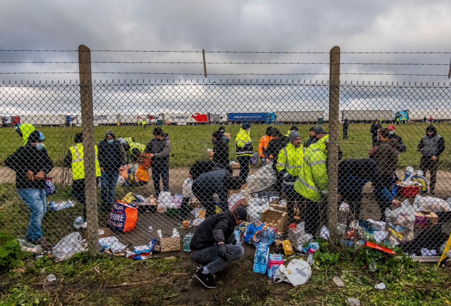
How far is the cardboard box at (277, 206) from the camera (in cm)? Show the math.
Edges: (268, 204), (286, 208)
Actual size: about 31.9 cm
Apparent size = sqrt((286 - 268)^2 + (208 - 204)^2) = 18 px
Focal length: about 280 px
Distance from the camera = focal length * actual size / apparent size = 280 * 31.9 / 18 = 496.2 cm
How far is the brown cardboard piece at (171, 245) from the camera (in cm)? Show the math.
Edges: (160, 245), (180, 245)
Actual size: about 29.4 cm
Apparent size = 180 - 160 = 20 px
Distance from the camera = focal length * actual size / apparent size = 280 * 29.4 / 20 = 411.6 cm
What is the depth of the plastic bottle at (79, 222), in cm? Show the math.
Edges: (78, 216), (78, 229)
Actual size: about 21.4 cm
Apparent size = 229 - 216 = 13 px
Distance from the camera = focal length * actual size / apparent size = 280 * 21.4 / 13 = 460.9 cm
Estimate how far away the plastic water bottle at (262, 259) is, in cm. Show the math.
Edges: (263, 242), (259, 273)
Actual size: about 38.1 cm
Apparent size = sqrt((263 - 259)^2 + (273 - 242)^2) = 31 px
Distance from the camera = focal length * actual size / apparent size = 280 * 38.1 / 31 = 344.1 cm
